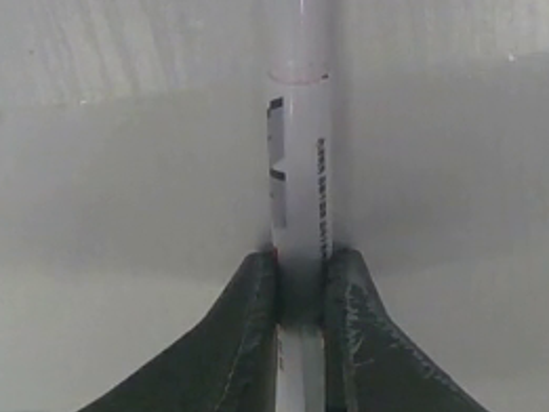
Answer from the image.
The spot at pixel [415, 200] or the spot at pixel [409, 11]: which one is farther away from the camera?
spot at pixel [415, 200]
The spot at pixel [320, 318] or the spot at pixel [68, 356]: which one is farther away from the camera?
spot at pixel [68, 356]
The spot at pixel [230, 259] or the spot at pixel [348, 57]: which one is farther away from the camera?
spot at pixel [230, 259]
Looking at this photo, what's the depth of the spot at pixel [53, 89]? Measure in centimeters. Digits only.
13.4
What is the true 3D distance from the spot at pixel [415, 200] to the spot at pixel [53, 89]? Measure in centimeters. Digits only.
6.2
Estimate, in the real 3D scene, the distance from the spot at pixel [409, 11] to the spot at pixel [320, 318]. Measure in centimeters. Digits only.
5.2
